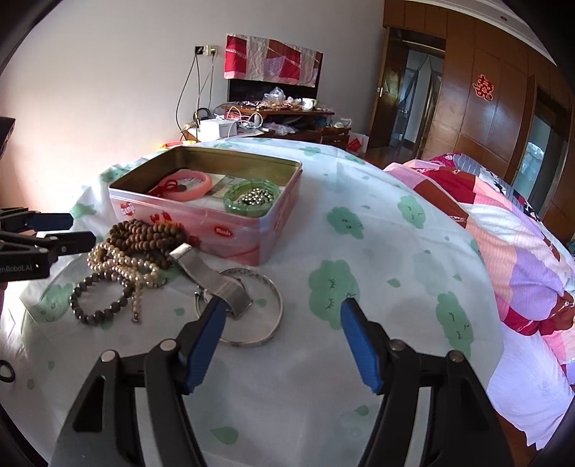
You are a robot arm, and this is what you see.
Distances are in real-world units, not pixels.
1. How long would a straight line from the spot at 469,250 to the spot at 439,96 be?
~304.2 centimeters
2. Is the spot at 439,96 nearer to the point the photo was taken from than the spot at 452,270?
no
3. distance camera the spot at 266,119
~137.7 centimeters
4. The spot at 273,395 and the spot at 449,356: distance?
~9.4 centimeters
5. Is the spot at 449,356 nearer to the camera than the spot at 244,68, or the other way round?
the spot at 449,356
